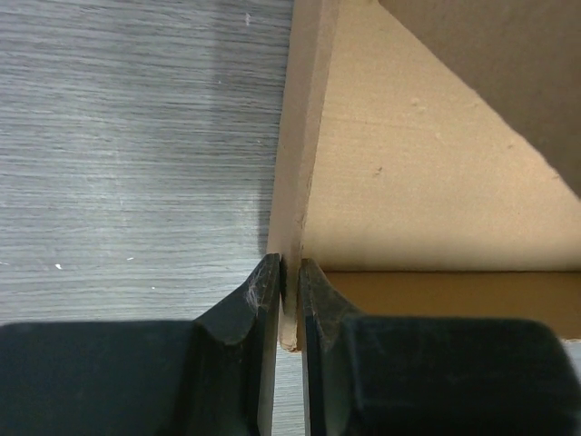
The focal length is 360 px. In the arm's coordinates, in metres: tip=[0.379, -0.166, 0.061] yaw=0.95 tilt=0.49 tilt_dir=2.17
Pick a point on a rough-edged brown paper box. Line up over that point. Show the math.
Rough-edged brown paper box: at (424, 161)
Where the gripper would land: (283, 251)
Error right in the picture: about 0.081 m
Error up in the picture: about 0.030 m
Picture right, in the arm's axes = (cos(yaw), sin(yaw)) = (cos(0.95), sin(0.95)) = (0.582, 0.813)
Picture up, in the arm's axes = (-sin(yaw), cos(yaw)) = (-0.813, 0.582)
Move = error right * picture right + error up * picture up = 0.081 * (0.582, 0.813) + 0.030 * (-0.813, 0.582) = (0.023, 0.083) m
Goal = tip + move = (0.379, -0.166) + (0.023, 0.083) = (0.402, -0.083) m
Distance to move = sqrt(0.023^2 + 0.083^2) = 0.086 m
Lined up before the move (within 0.02 m)? 0.086 >= 0.02, so no
